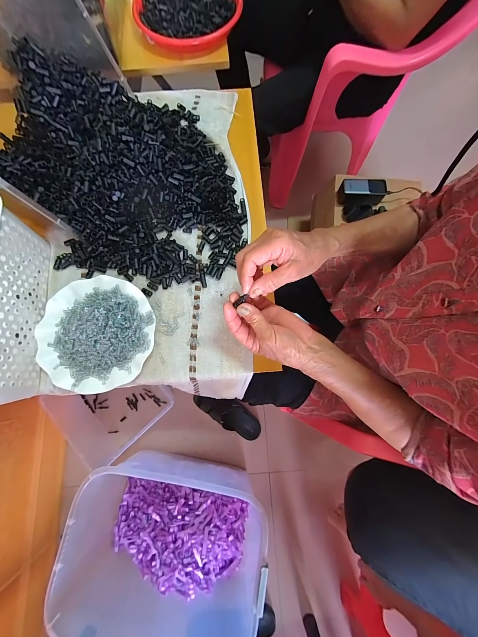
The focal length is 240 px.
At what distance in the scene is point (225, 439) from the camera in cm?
82.8

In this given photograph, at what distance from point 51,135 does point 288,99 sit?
0.56 meters

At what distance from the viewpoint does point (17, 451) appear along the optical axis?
642 mm

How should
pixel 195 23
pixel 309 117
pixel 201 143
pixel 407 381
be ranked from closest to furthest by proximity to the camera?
pixel 407 381
pixel 201 143
pixel 195 23
pixel 309 117

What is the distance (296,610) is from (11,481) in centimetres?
90.1

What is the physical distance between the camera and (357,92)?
65.0cm

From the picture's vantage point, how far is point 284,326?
0.34m

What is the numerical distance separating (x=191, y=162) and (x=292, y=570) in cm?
122.0

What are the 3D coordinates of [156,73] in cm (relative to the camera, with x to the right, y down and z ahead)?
(-18.9, -56.4, 55.0)

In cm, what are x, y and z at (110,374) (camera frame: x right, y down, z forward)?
(-20.2, 8.8, 37.6)

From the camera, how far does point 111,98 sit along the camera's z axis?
0.41 m

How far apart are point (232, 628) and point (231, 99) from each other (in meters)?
1.34

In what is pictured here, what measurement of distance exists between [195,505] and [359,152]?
126.7 cm

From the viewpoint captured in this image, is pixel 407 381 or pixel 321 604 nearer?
pixel 407 381

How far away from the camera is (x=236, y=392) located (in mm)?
449

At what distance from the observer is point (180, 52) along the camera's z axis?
20.54 inches

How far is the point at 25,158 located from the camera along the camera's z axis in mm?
394

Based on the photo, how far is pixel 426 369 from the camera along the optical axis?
0.857 feet

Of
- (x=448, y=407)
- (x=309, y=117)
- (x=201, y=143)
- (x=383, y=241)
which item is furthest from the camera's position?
(x=309, y=117)

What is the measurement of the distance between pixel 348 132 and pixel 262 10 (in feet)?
1.32

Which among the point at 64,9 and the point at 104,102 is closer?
the point at 104,102

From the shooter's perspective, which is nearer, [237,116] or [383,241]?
[383,241]

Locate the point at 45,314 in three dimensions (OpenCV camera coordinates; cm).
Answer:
(-31.5, -0.6, 38.9)
